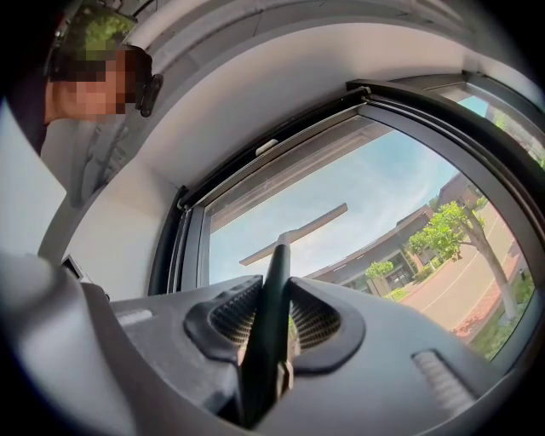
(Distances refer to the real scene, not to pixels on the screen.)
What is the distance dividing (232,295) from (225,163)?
1.334 ft

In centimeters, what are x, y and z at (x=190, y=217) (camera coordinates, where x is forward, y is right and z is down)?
(41.3, -30.2, -0.7)

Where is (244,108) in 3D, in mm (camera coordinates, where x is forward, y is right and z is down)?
(337, -100, -354)

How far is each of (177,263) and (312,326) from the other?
38.4cm

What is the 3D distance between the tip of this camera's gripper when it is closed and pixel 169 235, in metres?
0.406

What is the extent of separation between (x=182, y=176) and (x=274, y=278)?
55.3cm

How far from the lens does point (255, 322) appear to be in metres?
0.081

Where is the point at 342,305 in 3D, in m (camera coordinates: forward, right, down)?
(0.060, 0.037, 0.048)

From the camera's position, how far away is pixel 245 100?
1.042 ft

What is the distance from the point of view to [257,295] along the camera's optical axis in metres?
0.097

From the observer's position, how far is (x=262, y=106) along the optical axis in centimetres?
34.3

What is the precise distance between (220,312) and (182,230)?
41.6 cm

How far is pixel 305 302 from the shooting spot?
83 mm

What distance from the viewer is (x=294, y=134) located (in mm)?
336

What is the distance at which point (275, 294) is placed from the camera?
0.097 m

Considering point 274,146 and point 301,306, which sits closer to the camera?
point 301,306

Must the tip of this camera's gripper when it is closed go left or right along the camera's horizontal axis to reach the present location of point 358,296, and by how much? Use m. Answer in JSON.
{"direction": "right", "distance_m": 0.058}

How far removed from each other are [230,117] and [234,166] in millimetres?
170

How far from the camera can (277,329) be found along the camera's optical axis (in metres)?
0.073

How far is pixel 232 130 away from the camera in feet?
1.251

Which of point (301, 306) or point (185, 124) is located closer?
point (301, 306)

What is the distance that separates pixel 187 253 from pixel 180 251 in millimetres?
21

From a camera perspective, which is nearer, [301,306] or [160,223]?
[301,306]

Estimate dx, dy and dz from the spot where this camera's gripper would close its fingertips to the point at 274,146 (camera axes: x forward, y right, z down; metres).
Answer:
(0.237, 0.003, -0.260)

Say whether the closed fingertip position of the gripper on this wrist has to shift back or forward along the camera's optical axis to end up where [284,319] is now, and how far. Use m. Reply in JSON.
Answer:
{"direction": "back", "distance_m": 0.024}
